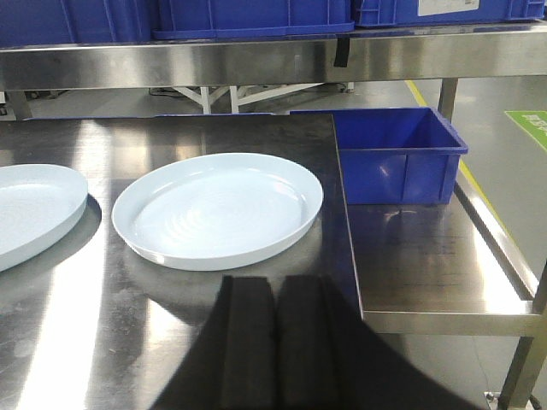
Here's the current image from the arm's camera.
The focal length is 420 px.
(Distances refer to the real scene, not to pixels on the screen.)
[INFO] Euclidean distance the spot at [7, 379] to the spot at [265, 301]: 0.226 metres.
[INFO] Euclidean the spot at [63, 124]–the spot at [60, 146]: 0.091 metres.
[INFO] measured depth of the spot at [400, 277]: 0.934 metres.
